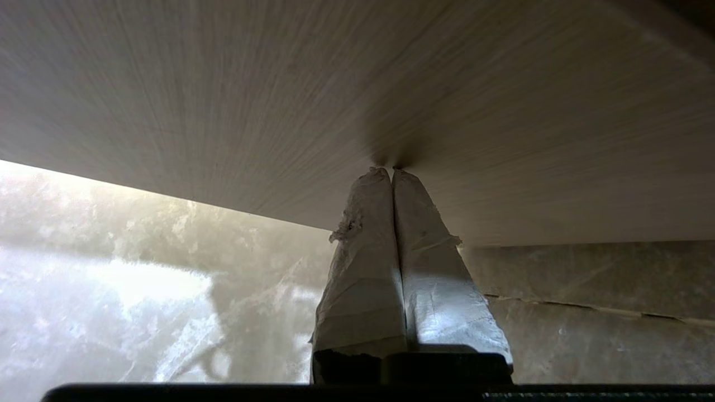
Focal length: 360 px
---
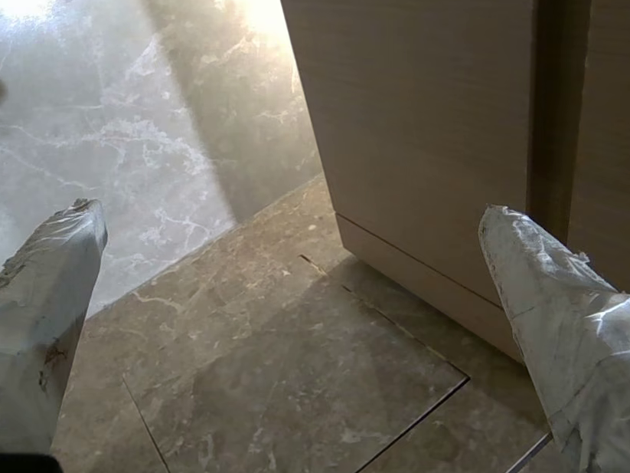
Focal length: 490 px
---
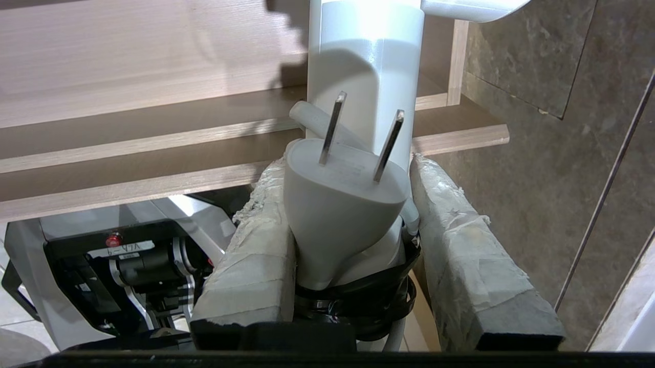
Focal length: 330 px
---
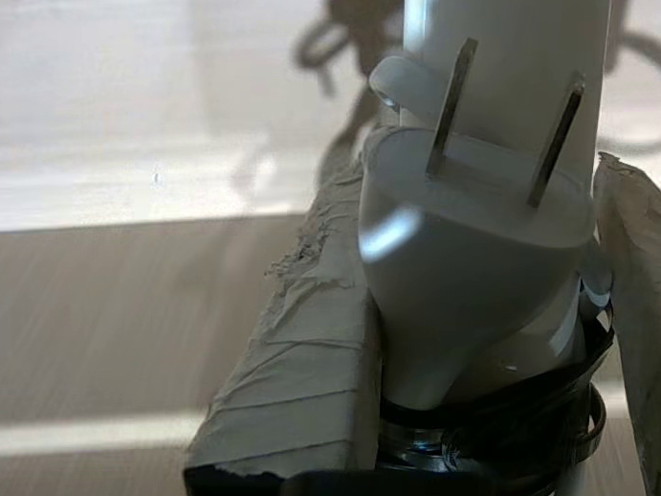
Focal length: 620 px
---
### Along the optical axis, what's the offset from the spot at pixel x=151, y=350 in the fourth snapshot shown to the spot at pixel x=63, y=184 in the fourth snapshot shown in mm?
55

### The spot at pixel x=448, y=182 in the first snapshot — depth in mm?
144

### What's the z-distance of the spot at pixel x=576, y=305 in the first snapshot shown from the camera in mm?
229

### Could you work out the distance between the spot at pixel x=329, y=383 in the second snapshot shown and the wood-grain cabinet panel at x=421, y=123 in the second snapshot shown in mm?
290

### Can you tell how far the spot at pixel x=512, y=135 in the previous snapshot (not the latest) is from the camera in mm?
506

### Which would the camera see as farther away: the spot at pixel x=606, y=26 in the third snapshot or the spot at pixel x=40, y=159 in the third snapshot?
spot at pixel x=40, y=159 in the third snapshot

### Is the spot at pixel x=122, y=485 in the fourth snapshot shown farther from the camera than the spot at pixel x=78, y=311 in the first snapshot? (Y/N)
N

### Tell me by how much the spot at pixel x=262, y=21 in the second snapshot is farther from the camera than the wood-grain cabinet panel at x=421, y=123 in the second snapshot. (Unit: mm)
287

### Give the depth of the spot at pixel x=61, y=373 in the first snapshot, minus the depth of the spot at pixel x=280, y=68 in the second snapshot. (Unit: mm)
-381

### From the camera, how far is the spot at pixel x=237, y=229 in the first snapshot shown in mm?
476

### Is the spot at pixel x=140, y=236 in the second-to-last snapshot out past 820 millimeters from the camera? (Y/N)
N

